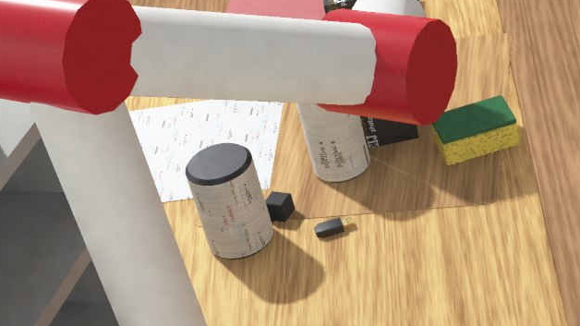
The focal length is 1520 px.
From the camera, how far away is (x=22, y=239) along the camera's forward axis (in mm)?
1484

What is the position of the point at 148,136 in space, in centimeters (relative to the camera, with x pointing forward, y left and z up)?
(190.4, 17.8, 3.4)

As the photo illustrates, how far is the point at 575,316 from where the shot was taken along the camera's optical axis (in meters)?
2.532

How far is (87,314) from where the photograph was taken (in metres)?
1.611

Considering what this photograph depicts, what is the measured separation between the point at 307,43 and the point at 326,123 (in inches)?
18.71

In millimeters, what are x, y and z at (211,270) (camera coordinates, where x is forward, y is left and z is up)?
(1653, 85, -117)

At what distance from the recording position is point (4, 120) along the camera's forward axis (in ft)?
4.521

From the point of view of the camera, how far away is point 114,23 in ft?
3.590

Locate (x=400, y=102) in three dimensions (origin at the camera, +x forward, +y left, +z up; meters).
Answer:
(1.241, -0.090, 0.050)

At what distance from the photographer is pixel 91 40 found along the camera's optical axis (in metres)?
1.076

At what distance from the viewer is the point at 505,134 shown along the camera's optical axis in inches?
66.90

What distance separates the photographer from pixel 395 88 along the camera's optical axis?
1238 millimetres

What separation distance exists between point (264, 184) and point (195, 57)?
0.625 m

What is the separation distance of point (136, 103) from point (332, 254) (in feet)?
1.515

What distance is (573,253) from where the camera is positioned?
2.662 metres

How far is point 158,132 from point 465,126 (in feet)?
1.367
